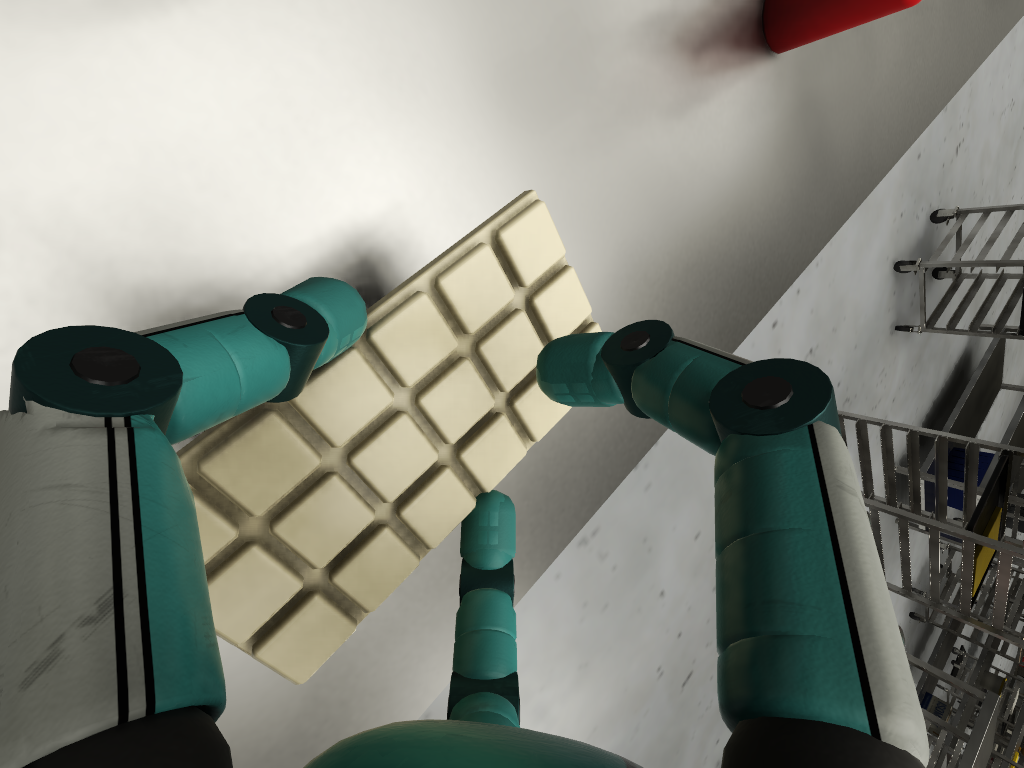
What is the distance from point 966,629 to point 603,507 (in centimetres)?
872.8

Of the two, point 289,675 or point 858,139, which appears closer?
point 289,675

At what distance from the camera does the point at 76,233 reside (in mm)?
149

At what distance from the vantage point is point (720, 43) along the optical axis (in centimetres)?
30.3

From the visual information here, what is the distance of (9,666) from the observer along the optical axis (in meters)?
0.043

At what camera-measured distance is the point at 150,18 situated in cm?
14.9

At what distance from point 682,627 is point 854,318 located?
1.873 metres

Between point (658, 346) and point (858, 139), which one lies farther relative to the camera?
point (858, 139)

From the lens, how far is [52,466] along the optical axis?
0.055 m

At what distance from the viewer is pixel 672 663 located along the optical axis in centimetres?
215.3

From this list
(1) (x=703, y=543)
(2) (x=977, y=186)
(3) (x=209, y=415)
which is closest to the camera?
(3) (x=209, y=415)

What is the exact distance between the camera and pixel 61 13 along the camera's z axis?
0.454 feet

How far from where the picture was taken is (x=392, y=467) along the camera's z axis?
137 mm

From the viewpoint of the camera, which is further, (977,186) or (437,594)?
(977,186)

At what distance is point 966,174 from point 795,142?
13.812ft

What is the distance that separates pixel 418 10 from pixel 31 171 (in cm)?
14.7

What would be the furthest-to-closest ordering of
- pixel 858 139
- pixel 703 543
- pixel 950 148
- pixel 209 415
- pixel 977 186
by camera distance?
pixel 977 186 → pixel 950 148 → pixel 703 543 → pixel 858 139 → pixel 209 415

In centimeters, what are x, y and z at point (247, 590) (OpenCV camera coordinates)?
(-6.7, 5.2, 12.1)

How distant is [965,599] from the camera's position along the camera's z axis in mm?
1930

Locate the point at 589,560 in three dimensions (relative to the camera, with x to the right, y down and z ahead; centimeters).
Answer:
(27.2, 61.8, 167.9)

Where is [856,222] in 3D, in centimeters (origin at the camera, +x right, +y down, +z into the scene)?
(172.6, -80.9, 240.0)

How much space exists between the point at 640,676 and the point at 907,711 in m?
2.362

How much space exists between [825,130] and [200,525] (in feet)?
1.642
